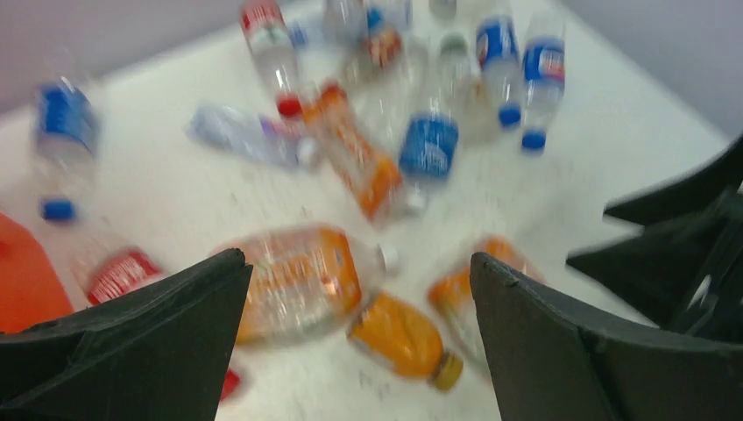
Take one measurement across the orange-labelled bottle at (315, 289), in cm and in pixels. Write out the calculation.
Real span: about 10.2 cm
Endpoints: (302, 228), (323, 326)
Span in the image = sqrt((323 - 302)^2 + (326 - 228)^2) = 100 px
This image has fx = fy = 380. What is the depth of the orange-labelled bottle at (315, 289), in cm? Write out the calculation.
Depth = focal length * real span / span in the image = 380 * 10.2 / 100 = 38.8 cm
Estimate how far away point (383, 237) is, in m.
0.47
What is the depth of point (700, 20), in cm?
55.5
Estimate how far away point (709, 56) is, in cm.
56.8
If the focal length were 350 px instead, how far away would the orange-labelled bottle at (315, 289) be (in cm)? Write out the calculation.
Depth = focal length * real span / span in the image = 350 * 10.2 / 100 = 35.7 cm
